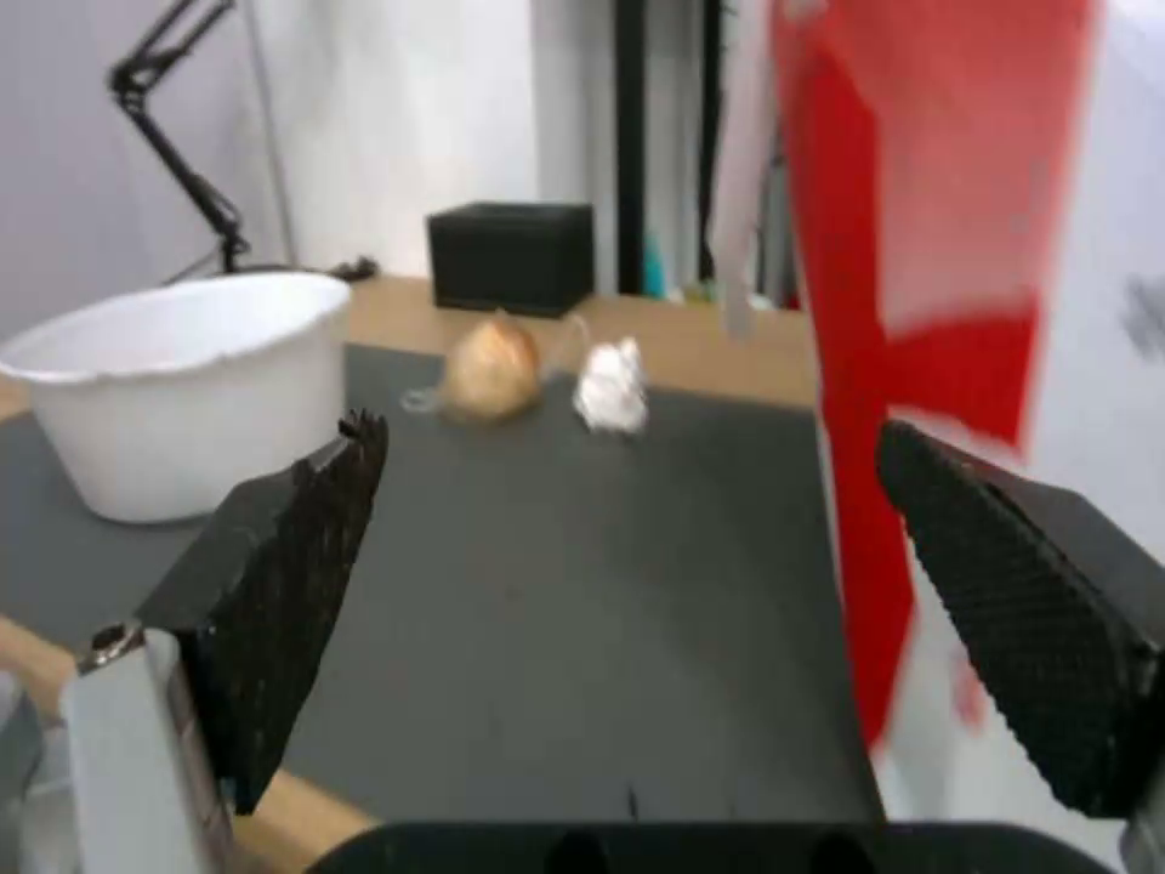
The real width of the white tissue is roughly 57mm.
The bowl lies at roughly 374mm from the camera.
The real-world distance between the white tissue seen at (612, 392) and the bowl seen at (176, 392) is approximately 307mm.
